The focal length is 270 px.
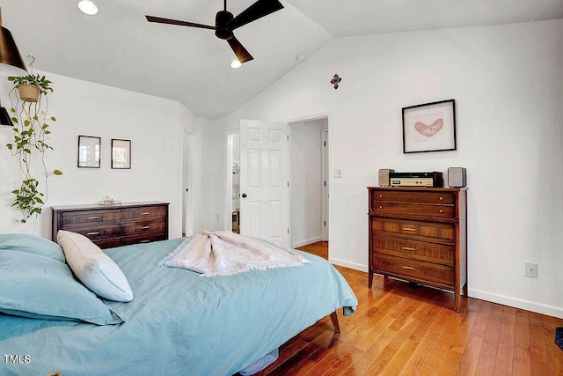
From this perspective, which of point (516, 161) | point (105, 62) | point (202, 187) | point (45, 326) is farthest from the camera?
point (202, 187)

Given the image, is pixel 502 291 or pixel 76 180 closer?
pixel 502 291

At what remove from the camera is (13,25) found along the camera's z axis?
2564 millimetres

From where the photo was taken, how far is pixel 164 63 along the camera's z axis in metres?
3.49

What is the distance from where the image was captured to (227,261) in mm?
1776

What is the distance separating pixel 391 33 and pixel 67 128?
4055 mm

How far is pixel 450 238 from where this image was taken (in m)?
2.43

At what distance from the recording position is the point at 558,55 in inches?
90.0

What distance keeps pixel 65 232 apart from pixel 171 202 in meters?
2.48

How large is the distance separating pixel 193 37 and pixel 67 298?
3.05m

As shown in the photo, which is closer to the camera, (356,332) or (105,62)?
(356,332)

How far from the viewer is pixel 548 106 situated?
7.62 feet

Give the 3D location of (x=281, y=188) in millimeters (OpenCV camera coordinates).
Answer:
(-7, 0, 4367)

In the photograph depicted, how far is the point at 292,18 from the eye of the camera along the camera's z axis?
10.5ft

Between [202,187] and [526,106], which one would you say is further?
[202,187]

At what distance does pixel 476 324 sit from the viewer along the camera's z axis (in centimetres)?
218

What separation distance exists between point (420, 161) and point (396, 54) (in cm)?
128

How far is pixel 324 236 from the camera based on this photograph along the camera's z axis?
17.1 ft

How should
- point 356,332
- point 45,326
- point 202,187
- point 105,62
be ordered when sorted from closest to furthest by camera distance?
point 45,326 < point 356,332 < point 105,62 < point 202,187

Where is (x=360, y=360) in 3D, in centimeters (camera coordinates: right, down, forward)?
(50, 109, 173)

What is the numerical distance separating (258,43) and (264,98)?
1.23m

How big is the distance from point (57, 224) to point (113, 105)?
175 cm

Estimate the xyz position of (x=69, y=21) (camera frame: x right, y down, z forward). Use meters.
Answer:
(-2.05, -1.61, 2.65)
